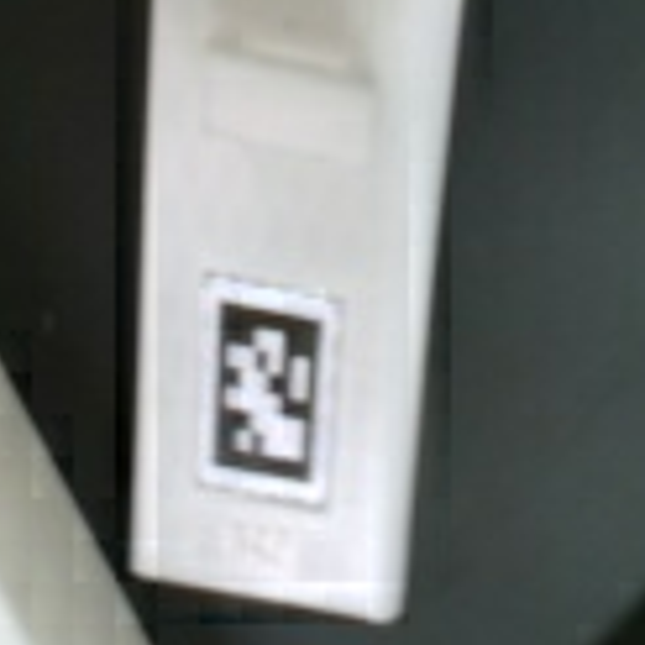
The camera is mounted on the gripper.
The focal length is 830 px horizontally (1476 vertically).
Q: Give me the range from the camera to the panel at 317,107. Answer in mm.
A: Depth: 130 mm.
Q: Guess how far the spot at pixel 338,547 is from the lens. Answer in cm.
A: Its depth is about 16.7 cm.
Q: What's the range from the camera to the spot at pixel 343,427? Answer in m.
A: Its depth is about 0.161 m.
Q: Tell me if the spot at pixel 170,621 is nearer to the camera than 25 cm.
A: Yes
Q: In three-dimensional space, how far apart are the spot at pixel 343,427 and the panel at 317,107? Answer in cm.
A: Looks like 4.4 cm.
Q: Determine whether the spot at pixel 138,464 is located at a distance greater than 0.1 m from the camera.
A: Yes
